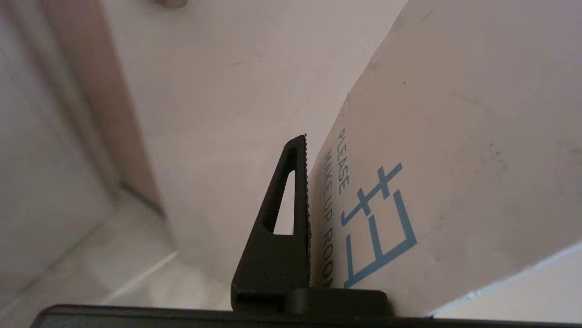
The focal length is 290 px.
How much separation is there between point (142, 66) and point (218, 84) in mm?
104

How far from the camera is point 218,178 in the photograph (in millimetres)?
423

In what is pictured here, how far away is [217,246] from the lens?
0.656m

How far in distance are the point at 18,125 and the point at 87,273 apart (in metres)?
0.511

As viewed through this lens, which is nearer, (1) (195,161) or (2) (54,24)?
(1) (195,161)

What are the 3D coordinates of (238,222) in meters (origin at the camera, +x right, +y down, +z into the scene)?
(-0.091, 0.100, 0.506)

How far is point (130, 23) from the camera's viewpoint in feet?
0.915

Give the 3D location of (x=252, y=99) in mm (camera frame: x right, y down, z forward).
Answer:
(-36, -62, 275)

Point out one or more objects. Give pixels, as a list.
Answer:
- sign [431,137]

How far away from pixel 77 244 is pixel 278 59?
1009 millimetres

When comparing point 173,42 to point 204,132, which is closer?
point 173,42

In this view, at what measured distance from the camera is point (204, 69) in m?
0.277

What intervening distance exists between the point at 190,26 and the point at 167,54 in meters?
0.055

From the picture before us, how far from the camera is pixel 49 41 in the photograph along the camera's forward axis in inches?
22.91

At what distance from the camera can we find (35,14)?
0.532 m

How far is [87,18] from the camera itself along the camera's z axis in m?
0.464

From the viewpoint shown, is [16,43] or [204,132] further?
[16,43]

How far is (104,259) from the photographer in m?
0.904
